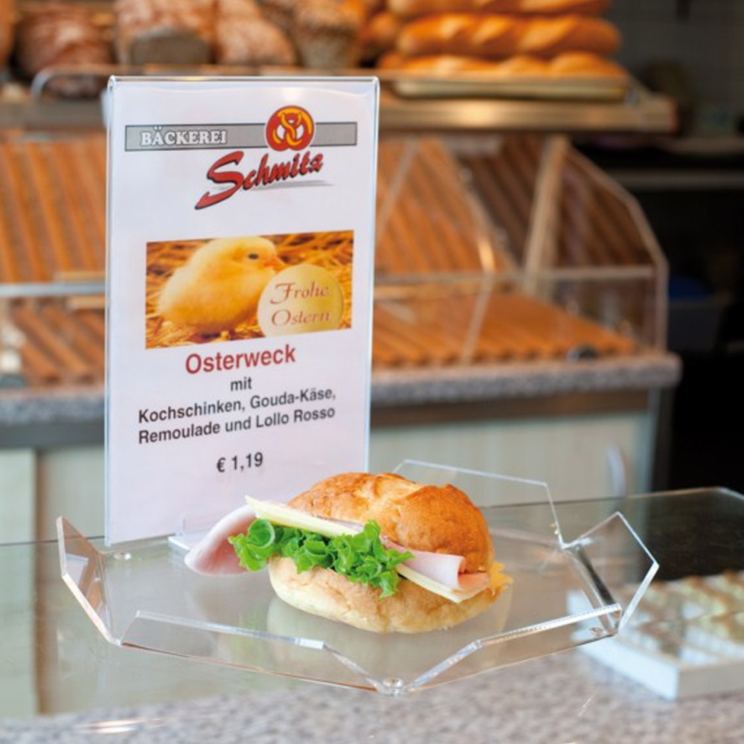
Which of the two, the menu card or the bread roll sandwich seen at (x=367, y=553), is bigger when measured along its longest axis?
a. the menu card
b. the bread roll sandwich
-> a.
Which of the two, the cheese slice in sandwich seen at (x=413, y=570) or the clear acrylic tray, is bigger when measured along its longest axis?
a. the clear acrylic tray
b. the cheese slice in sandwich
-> a.
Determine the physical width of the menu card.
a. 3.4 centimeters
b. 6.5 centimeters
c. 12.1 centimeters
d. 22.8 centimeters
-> c.
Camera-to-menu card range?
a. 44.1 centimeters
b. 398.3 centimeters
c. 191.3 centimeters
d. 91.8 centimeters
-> d.
